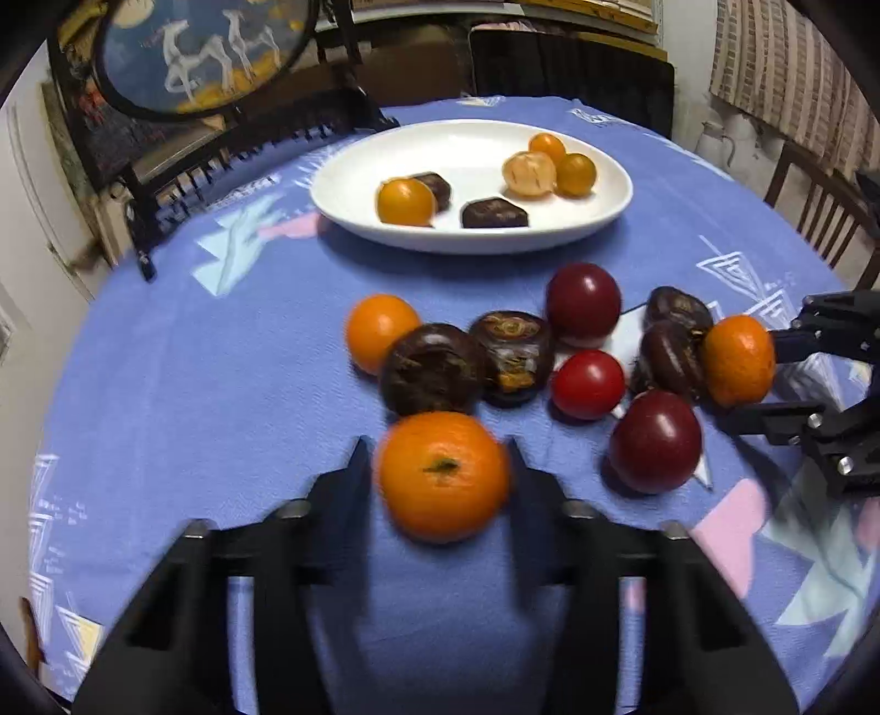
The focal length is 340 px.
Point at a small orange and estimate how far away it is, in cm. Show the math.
Pixel: (380, 319)
Edges: (351, 357), (401, 299)
Apparent size = sqrt((401 - 351)^2 + (357 - 299)^2) = 77 px
True size ≈ 3.3 cm
Depth = focal length * true size / apparent size = 340 * 3.3 / 77 = 14.6 cm
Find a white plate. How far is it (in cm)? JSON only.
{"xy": [468, 152], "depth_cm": 30.0}
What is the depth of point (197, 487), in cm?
12.5
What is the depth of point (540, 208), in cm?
22.5
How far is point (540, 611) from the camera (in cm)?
9.0
